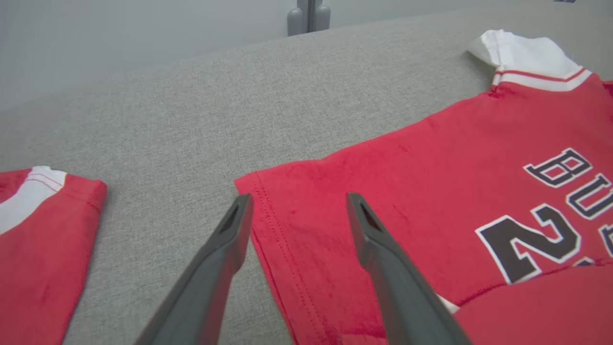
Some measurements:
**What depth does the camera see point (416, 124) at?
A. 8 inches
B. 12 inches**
A

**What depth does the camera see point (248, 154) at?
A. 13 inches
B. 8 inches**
B

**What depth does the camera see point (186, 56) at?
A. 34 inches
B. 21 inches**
B

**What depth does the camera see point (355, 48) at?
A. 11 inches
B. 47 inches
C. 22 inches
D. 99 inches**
A

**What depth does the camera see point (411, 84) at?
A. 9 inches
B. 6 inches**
A

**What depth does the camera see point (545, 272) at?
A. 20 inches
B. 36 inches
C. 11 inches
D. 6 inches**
D

